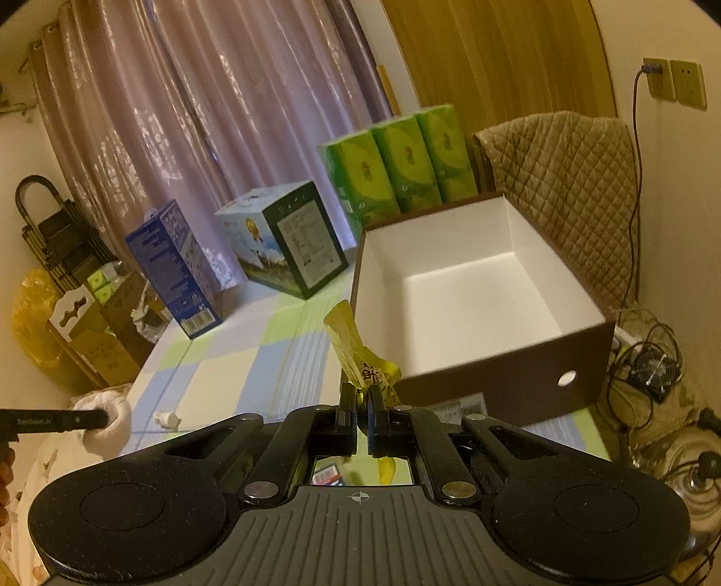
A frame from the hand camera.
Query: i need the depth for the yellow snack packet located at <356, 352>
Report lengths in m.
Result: 0.130
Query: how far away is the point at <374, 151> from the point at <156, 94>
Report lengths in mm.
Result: 1441
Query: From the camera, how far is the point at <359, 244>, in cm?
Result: 50.2
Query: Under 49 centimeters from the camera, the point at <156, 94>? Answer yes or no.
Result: No
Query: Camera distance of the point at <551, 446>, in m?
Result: 0.067
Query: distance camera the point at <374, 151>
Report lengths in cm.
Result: 51.6
